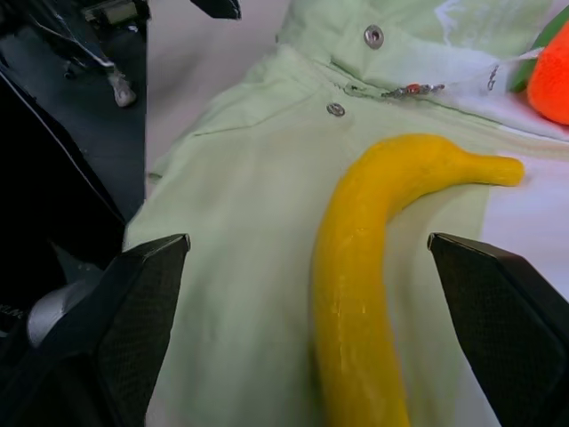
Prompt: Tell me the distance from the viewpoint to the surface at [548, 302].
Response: Estimated at 6.2 centimeters.

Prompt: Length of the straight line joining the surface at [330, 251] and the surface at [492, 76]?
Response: roughly 14.9 centimeters

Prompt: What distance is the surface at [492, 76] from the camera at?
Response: Approximately 18.7 centimeters.

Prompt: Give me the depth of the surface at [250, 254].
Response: Estimated at 13.4 centimeters.

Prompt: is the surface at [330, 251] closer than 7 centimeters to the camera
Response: no

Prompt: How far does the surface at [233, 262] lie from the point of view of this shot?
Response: The surface at [233, 262] sits about 13.1 centimeters away.

